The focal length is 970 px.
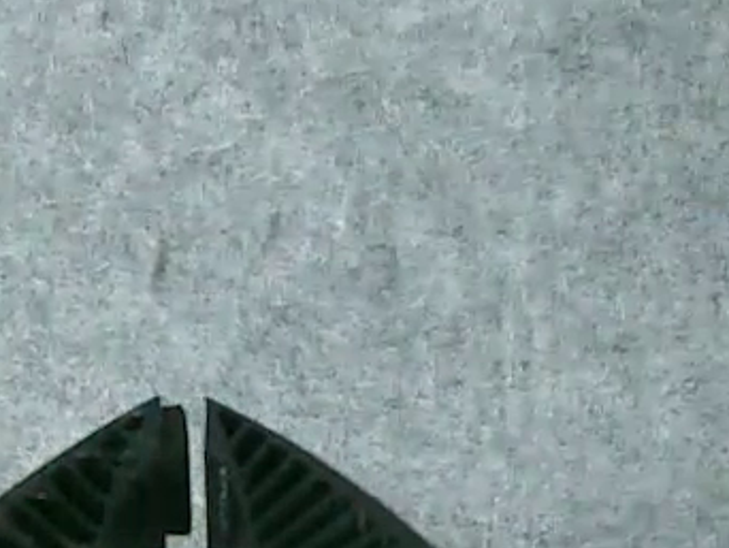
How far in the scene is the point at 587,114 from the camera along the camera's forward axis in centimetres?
25.1

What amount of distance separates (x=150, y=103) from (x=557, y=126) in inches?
4.09

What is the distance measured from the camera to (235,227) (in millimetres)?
253

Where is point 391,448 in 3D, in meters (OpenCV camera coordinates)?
(0.007, 0.047, 0.263)

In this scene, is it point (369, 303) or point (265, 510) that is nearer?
point (265, 510)

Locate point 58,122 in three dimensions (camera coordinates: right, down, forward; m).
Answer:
(-0.081, -0.040, 0.250)

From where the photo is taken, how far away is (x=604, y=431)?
266 mm

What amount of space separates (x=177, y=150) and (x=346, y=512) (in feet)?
0.52

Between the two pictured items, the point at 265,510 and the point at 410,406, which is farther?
the point at 410,406

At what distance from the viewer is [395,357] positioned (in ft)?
0.85

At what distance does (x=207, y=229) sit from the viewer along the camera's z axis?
0.25 meters

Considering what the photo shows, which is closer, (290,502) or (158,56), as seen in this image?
(290,502)

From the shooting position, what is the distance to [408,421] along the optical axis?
262mm

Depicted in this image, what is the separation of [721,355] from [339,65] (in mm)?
122

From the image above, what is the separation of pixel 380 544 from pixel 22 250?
182mm

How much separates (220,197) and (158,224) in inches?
0.73

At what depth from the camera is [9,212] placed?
10.00 inches

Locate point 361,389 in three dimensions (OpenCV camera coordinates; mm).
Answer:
(-1, 31, 260)

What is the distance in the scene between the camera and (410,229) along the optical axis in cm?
25.5

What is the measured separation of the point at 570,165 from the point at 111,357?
131 mm

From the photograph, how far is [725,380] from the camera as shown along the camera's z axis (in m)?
0.26
